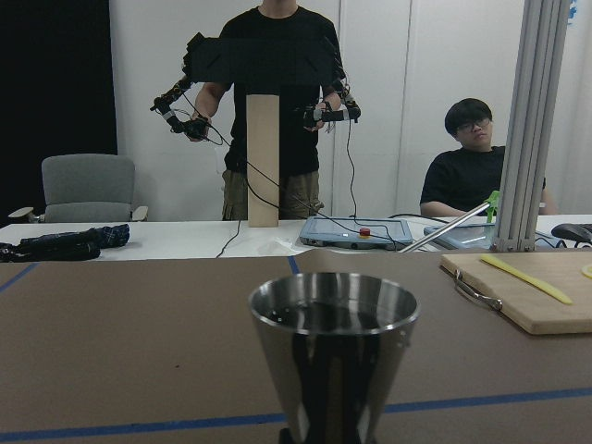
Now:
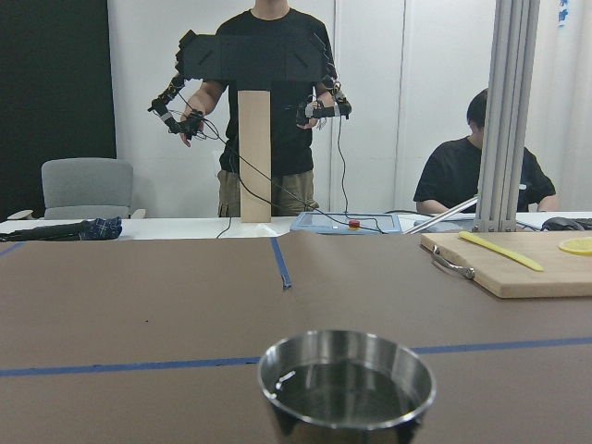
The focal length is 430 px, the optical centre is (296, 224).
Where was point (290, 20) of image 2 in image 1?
[299, 20]
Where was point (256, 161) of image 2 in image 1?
[264, 167]
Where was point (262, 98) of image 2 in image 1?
[270, 102]
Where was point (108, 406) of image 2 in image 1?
out of view
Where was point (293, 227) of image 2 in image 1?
[303, 234]
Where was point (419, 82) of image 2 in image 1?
[423, 78]
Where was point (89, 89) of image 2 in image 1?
[89, 84]
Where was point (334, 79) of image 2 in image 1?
[343, 81]
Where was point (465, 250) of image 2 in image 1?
[489, 276]
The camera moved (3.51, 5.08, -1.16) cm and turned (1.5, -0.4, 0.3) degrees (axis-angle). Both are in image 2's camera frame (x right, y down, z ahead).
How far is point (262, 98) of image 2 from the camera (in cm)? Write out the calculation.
Match in image 1: (270, 102)
Lens distortion: small
Corrected for the turn = (270, 102) rotated by (-1.5, 0.4, -0.3) degrees = (273, 114)
Disparity in y = 114 − 98 = 16 px
Pixels from centre = 114 − 224 = -110 px
Depth = (focal length × move down − pixels from centre × move ahead) ÷ disparity = (430 × 5.08 − (-110) × (-1.16)) ÷ 16 = (2184.4 − 127.6) ÷ 16 = 2056.8 ÷ 16 = 128.6 cm
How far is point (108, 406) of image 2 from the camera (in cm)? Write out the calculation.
Match in image 1: out of view, so can't triangulate
Estimated depth ≈ 28.6 cm
